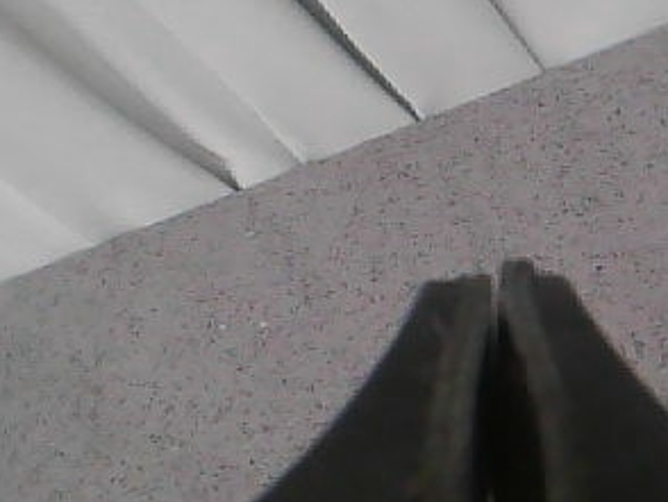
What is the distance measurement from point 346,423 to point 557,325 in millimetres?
25

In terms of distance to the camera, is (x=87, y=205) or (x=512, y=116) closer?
(x=512, y=116)

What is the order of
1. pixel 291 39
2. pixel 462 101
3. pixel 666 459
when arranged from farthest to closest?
pixel 462 101, pixel 291 39, pixel 666 459

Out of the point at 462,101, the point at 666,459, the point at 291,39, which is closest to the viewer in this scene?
the point at 666,459

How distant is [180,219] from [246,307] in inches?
4.40

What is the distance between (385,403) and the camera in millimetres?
91

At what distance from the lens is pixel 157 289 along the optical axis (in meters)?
0.765

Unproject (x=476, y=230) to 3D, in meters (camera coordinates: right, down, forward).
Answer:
(0.082, -0.011, 0.648)

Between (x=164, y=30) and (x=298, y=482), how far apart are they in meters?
0.613

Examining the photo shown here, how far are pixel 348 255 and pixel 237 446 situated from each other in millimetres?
125

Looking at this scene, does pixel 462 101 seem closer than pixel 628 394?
No

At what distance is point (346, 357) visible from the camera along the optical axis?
0.649 metres

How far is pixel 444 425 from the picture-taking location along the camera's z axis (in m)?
0.086

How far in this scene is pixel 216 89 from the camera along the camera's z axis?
0.703 metres

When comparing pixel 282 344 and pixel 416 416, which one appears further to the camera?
pixel 282 344

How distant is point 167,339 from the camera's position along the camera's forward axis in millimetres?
734

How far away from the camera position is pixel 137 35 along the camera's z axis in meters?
0.676

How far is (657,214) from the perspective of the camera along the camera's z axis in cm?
58.5

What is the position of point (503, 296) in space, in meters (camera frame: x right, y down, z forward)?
(0.017, 0.005, 0.113)

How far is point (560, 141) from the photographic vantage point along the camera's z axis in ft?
2.131

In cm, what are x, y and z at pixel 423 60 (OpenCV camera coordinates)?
(5.4, -11.6, 67.6)

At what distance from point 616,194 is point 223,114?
0.261 meters

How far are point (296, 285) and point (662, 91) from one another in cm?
25.1
